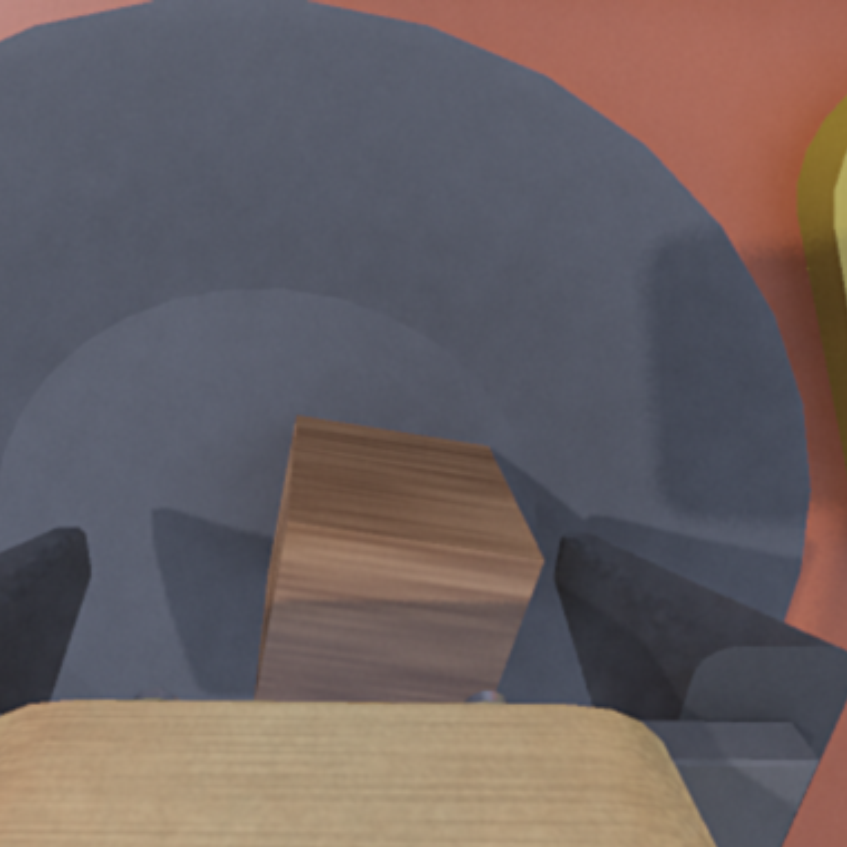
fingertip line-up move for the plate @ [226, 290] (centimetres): left 1.7, then up 4.0
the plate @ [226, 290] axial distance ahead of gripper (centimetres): 2.4
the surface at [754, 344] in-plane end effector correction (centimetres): right 6.8, then up 3.7
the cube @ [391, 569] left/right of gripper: right
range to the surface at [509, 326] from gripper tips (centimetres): 5.2
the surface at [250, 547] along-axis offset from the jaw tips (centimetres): 2.3
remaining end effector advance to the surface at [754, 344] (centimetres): 0.5
